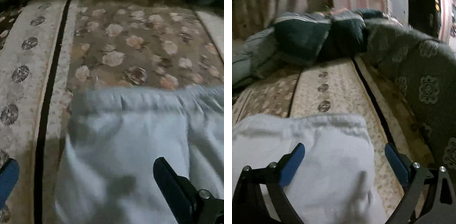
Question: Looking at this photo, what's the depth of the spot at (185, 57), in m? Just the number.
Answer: 0.333

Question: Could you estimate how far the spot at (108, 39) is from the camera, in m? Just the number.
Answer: 0.359

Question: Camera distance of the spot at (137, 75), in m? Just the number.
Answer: 0.313

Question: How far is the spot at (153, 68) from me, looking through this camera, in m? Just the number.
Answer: 0.318

